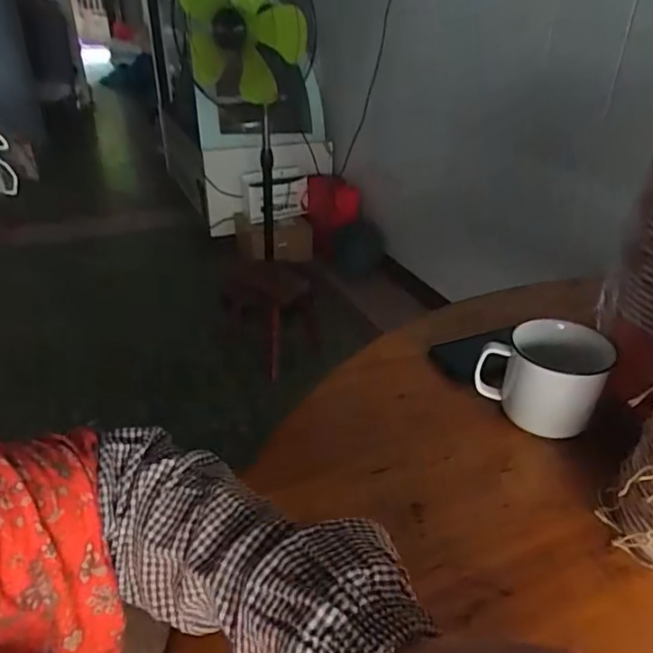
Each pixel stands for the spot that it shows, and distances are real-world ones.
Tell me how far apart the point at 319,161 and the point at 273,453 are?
7.552 feet

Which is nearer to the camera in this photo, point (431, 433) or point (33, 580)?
point (33, 580)

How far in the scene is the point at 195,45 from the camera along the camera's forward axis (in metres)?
1.715

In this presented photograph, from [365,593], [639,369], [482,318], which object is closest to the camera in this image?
[365,593]

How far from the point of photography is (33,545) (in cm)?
27.3

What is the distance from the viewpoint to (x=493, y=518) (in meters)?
0.491

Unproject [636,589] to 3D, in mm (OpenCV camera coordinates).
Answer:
(254, 215, 437)

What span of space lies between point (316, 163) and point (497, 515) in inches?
96.53

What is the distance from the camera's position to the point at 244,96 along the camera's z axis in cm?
197.8

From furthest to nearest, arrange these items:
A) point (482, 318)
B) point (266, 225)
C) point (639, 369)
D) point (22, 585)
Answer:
point (266, 225) → point (482, 318) → point (639, 369) → point (22, 585)

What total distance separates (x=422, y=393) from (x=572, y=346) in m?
0.174

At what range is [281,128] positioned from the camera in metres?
2.608

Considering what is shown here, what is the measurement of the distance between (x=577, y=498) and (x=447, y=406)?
6.53 inches

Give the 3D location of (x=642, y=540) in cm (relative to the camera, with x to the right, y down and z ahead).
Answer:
(26.6, 18.0, 45.0)

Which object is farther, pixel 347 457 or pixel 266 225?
pixel 266 225

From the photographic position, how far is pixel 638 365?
567mm

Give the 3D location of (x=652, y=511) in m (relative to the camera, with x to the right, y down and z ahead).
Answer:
(0.273, 0.155, 0.448)

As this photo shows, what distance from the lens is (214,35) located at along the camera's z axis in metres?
1.584

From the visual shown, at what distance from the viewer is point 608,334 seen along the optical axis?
1.959ft

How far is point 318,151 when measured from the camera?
2.665 m

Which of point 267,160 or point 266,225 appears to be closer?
point 267,160

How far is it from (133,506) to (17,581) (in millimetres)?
62

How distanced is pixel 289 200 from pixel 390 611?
2600 mm
